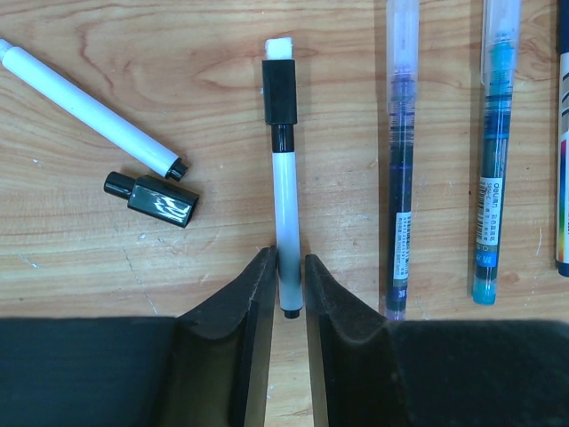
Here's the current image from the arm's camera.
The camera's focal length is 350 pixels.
How far left/right must the TCP travel to sit in line with the black cap located at x=151, y=196?
[A] 2.0 inches left
[B] 2.0 inches right
Answer:
A
I need to center on the white-barrelled pen located at x=82, y=106. Shift left or right?
[A] right
[B] left
Answer:
B
Forward gap along the tool axis between gripper tips and the white-barrelled pen located at x=82, y=106?
[A] 0.2 inches
[B] 0.5 inches
[C] 1.1 inches
[D] 0.1 inches
Answer:
C
Measured only along the gripper's pointing direction, how far away from the fingertips is the black cap located at x=151, y=196?
Answer:
0.3 inches
